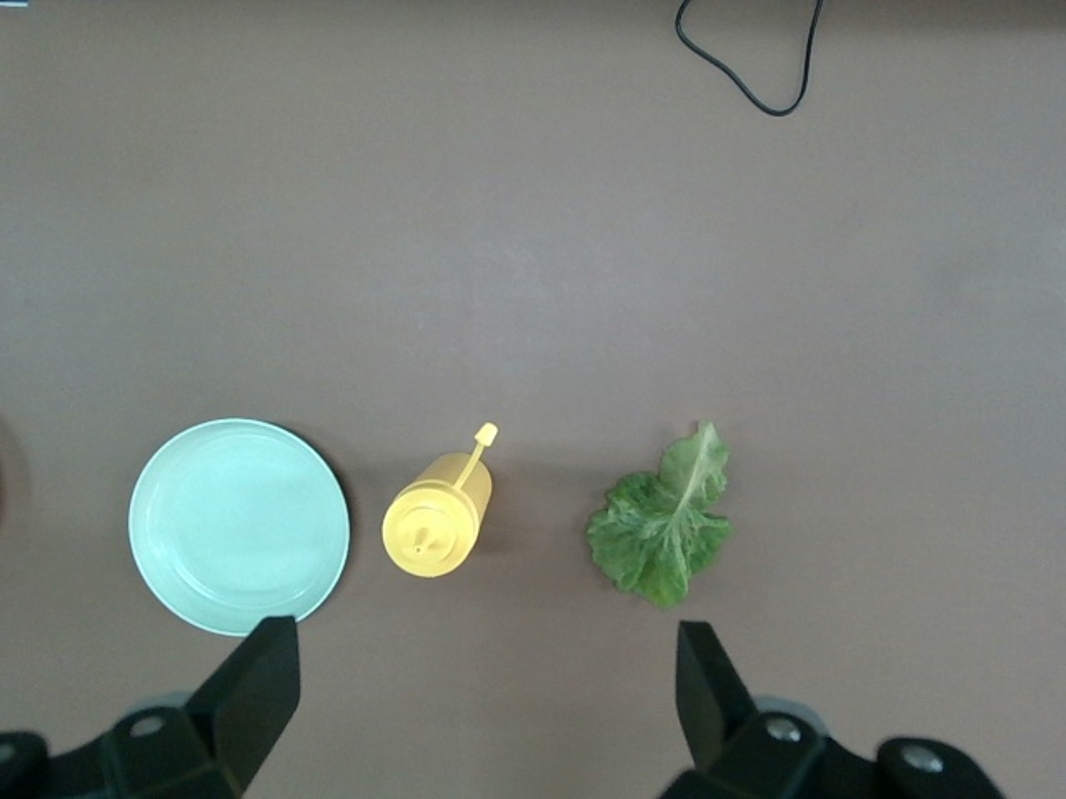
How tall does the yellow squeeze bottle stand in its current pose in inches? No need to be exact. Approximately 7 inches.
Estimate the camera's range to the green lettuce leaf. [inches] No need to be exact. Approximately 23 inches.
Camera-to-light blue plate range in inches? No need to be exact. Approximately 23 inches.
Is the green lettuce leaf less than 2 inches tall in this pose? Yep.
